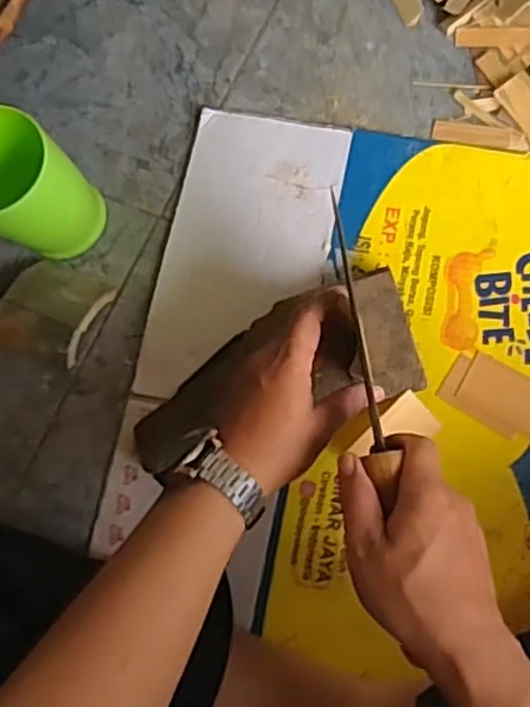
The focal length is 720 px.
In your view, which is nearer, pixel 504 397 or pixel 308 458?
pixel 308 458

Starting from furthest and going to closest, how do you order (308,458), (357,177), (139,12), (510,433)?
(139,12)
(357,177)
(510,433)
(308,458)

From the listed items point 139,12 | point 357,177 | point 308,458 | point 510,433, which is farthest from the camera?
point 139,12

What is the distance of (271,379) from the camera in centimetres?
48.5

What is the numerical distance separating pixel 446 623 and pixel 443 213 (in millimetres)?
364

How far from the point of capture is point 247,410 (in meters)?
0.48

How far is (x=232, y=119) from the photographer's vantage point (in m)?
0.68

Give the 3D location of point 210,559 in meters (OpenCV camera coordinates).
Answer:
(-0.029, 0.121, 0.450)

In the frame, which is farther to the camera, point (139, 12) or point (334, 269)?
point (139, 12)

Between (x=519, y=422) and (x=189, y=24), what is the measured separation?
496 millimetres

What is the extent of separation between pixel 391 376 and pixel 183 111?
0.33 m

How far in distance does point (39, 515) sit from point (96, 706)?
295 mm

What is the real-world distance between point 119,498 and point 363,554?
0.903 feet

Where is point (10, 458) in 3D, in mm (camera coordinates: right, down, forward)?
(-209, 85, 660)

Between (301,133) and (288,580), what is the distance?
1.290 ft

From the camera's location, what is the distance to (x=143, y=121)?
69.9 cm

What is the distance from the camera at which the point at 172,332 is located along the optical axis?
2.127ft

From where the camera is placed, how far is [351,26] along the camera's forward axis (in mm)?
680

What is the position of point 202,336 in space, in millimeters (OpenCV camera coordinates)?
(-50, -17, 645)

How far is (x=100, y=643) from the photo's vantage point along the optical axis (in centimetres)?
39.5

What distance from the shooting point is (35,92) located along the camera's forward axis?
0.72 m

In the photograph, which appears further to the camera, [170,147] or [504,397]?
[170,147]

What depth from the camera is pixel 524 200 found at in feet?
2.00
